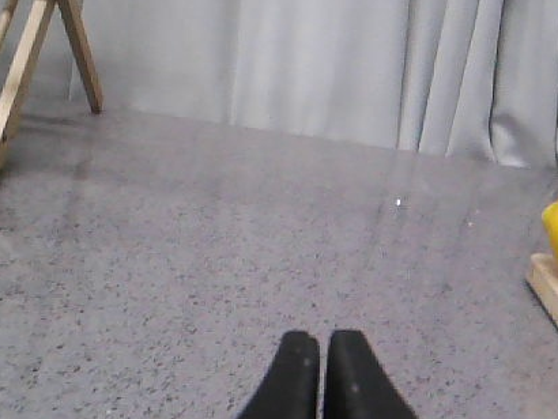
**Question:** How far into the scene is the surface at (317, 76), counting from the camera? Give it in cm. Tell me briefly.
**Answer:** It's roughly 75.4cm from the lens.

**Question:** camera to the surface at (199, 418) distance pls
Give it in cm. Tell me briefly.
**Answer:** Somewhere near 27.6cm.

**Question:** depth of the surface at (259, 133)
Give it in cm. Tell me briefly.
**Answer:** Approximately 74.4cm.

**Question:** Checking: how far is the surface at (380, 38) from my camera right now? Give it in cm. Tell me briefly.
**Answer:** The camera is 72.9cm from the surface at (380, 38).

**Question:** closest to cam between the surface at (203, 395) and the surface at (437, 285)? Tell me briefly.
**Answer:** That's the surface at (203, 395).

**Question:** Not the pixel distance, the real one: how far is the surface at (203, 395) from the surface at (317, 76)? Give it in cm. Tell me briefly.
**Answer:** Close to 52.2cm.

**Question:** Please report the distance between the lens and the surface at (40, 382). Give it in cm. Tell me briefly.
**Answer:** Estimated at 28.8cm.

